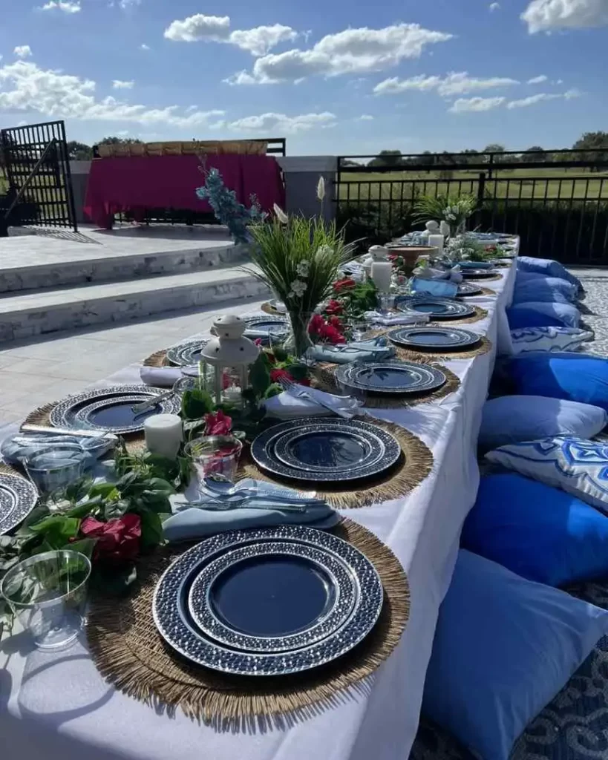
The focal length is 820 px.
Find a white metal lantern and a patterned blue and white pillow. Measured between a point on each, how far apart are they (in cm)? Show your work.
White metal lantern: pixel (229, 355), depth ≈ 158.5 cm
Patterned blue and white pillow: pixel (548, 339), depth ≈ 339.8 cm
Offset in the image plane ≈ 116.6 cm
Depth offset = 339.8 - 158.5 = 181.3 cm
Straight-line distance = √(offset in the image plane² + depth offset²) = √(116.6² + 181.3²) = 215.6 cm
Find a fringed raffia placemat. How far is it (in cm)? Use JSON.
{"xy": [226, 693], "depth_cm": 102.3}
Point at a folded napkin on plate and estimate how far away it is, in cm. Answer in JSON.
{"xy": [308, 405], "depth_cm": 165.0}
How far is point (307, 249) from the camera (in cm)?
186.6
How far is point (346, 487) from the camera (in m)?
1.394
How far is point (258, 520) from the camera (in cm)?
126.4
